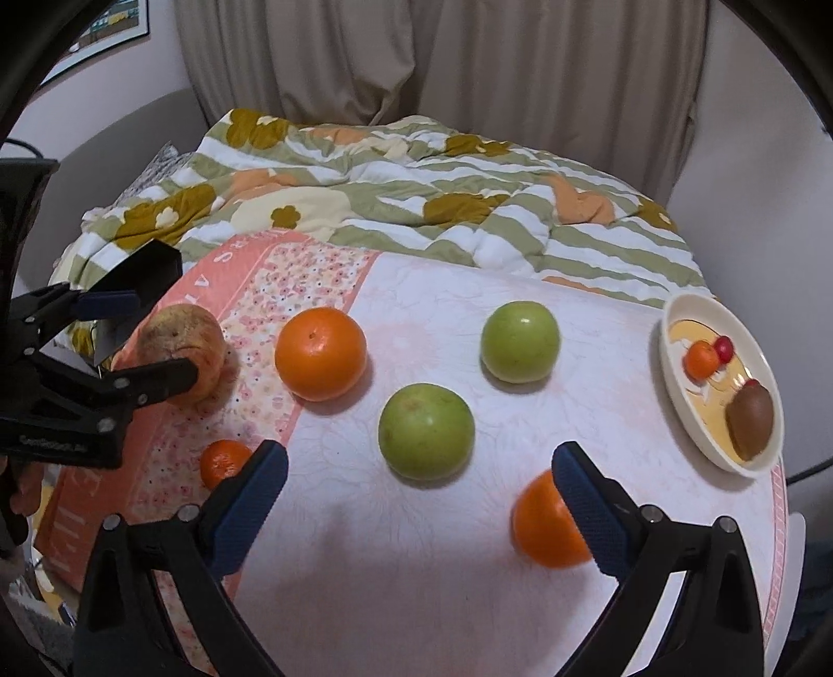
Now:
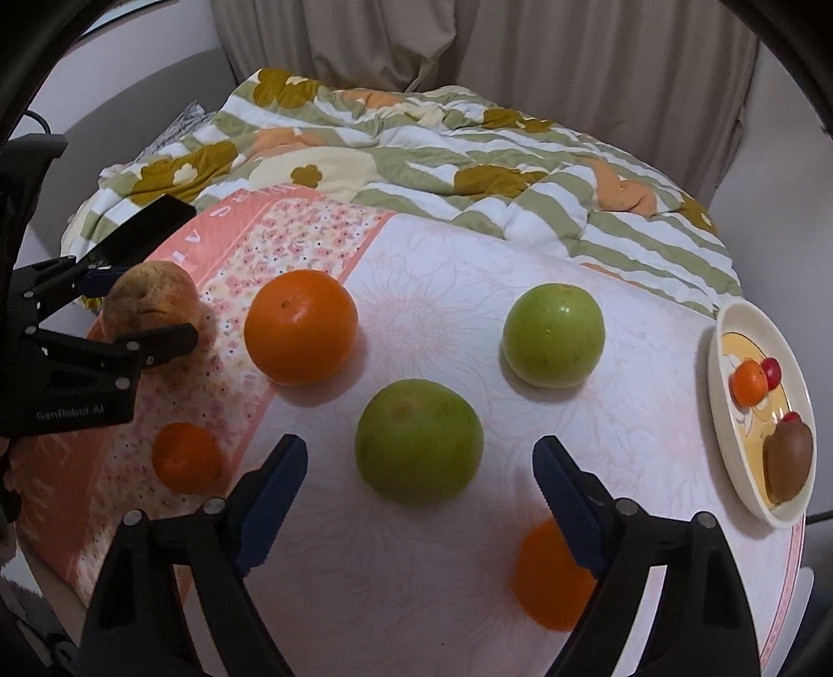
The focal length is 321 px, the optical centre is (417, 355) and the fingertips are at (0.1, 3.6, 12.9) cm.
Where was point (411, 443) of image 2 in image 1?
[423, 430]
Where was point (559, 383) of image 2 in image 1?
[529, 378]
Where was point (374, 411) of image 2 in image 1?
[391, 410]
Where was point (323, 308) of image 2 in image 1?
[341, 337]
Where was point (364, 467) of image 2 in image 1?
[387, 453]
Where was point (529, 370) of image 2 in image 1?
[504, 371]
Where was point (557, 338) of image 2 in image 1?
[522, 344]
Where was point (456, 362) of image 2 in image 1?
[446, 371]
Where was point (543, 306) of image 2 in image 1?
[509, 320]
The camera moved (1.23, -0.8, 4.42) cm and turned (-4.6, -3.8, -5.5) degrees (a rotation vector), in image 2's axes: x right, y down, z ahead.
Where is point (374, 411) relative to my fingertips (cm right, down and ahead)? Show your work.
Match in image 1: (391, 410)
Lens distortion: small
Without the rotation = (391, 410) rotated by (4.6, 3.8, 5.5) degrees = (409, 382)
Shift in x = 409 − 374 = 35 px
Pixels from centre = 409 − 417 = -8 px
Depth = (focal length × move right − pixels from centre × move ahead) / shift = (321 × 1.23 − (-8) × 4.42) / 35 = (394.83 − (-35.36)) / 35 = 430.19 / 35 = 12.3 cm
Right of the camera = (x − centre x) × depth / focal length = (374 − 417) × 12.3 / 321 = -1.6 cm
Down from the camera = (y − centre y) × depth / focal length = (411 − 355) × 12.3 / 321 = 2.1 cm
Offset = (right, down, depth) − fingertips = (-1.6, 2.1, 12.3) − (0.1, 3.6, 12.9) = (-1.7, -1.5, -0.6) cm
Between the fingers? maybe
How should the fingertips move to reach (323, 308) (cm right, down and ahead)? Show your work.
Match in image 1: (341, 337)
Lens distortion: small
Without the rotation = (341, 337) rotated by (4.6, 3.8, 5.5) degrees = (366, 305)
Shift in x = 366 − 323 = 43 px
Pixels from centre = 366 − 417 = -51 px
Depth = (focal length × move right − pixels from centre × move ahead) / shift = (321 × 1.23 − (-51) × 4.42) / 43 = (394.83 − (-225.42)) / 43 = 620.25 / 43 = 14.4 cm
Right of the camera ≈ -4.4 cm
Down from the camera ≈ -2.2 cm
Offset = (right, down, depth) − fingertips = (-4.4, -2.2, 14.4) − (0.1, 3.6, 12.9) = (-4.5, -5.8, 1.5) cm
Between the fingers? no
